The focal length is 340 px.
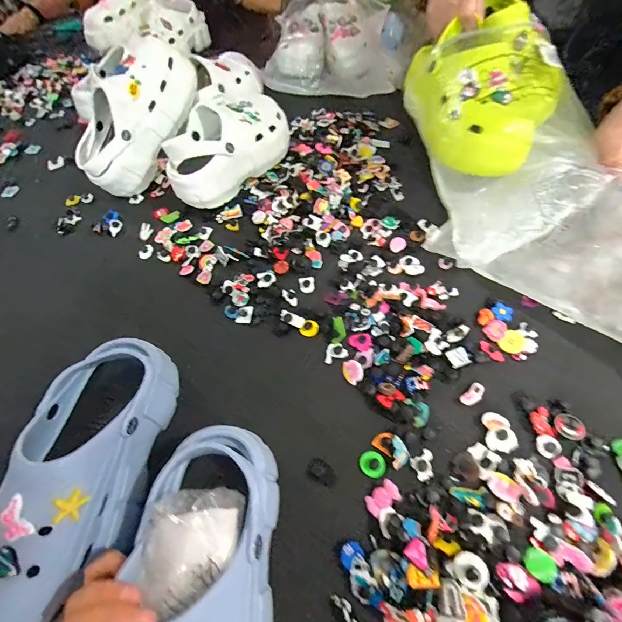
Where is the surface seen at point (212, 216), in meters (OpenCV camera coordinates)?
(-0.165, -0.158, 0.571)

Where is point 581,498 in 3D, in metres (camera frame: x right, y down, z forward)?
(0.255, 0.176, 0.321)

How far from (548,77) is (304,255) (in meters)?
0.412

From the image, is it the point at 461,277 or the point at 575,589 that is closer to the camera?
the point at 575,589

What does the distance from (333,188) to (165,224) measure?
28.8cm

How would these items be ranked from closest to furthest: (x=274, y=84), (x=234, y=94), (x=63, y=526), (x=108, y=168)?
(x=63, y=526), (x=108, y=168), (x=234, y=94), (x=274, y=84)

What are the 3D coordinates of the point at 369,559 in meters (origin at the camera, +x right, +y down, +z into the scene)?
(0.052, 0.222, 0.305)

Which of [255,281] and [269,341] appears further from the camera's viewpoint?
[255,281]

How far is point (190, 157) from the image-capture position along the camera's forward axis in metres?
0.537

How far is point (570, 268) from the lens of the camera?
18.42 inches

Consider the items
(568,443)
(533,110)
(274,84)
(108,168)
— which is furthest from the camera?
(274,84)

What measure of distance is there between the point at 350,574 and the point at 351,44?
1003 mm

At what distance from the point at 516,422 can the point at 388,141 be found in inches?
21.63

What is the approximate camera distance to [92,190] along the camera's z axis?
0.606 meters

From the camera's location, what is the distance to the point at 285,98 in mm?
821

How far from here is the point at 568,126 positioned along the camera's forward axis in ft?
1.701

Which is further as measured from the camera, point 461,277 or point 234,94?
point 234,94

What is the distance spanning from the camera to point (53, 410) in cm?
33.1

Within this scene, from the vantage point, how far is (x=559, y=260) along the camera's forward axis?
0.478 metres

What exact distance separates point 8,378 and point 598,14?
1381 mm

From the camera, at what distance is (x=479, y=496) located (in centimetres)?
32.9

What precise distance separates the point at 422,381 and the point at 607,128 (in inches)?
15.61

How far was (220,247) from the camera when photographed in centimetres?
51.4
